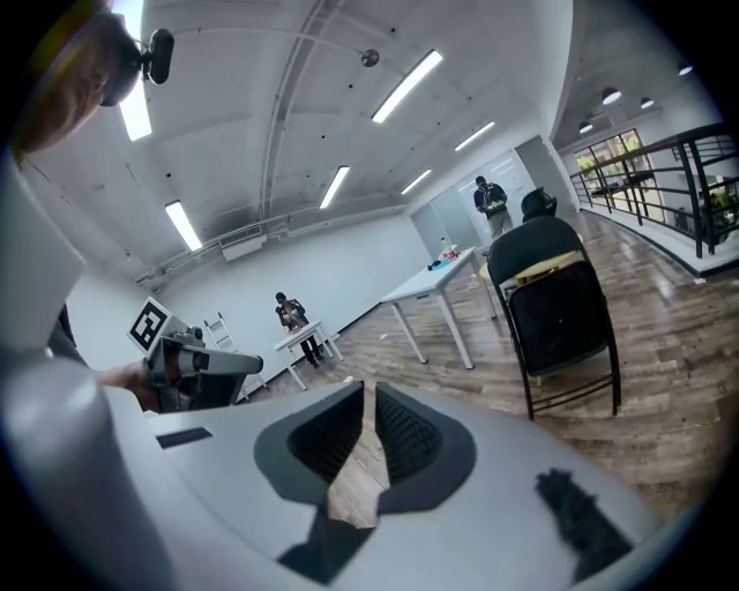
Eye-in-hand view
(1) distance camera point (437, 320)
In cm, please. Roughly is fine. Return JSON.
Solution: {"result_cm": 232}
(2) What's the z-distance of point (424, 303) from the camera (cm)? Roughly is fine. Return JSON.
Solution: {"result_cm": 330}
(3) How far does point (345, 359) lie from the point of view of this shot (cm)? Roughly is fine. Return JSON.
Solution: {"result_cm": 268}
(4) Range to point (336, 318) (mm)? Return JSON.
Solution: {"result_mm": 4339}
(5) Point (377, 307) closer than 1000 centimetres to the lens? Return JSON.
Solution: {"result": true}
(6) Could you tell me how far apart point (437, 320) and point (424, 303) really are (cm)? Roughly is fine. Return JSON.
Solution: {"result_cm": 101}
